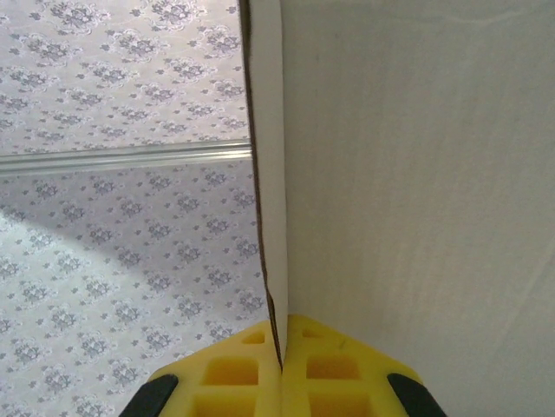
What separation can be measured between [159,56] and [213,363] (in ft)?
1.851

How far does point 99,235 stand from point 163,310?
8.93 inches

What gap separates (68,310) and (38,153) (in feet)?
1.199

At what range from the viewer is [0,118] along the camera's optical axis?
64.2 centimetres

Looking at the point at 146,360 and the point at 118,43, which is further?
the point at 146,360

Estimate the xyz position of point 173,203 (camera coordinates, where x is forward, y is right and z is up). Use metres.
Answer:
(0.785, -0.245, 0.012)

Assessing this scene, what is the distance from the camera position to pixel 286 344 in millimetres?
75

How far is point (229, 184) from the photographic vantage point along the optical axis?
0.804 meters

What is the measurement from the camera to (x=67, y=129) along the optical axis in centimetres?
69.6

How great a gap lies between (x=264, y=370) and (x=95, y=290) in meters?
0.772

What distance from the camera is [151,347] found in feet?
2.247

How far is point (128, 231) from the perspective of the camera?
76.1 centimetres

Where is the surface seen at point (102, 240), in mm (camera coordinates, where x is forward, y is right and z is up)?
(753, -394, -70)

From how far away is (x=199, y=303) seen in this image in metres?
0.716

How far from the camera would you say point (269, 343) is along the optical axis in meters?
0.076

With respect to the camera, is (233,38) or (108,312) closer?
(233,38)

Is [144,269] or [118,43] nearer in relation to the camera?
[118,43]

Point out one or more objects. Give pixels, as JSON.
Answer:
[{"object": "box", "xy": [416, 174]}]
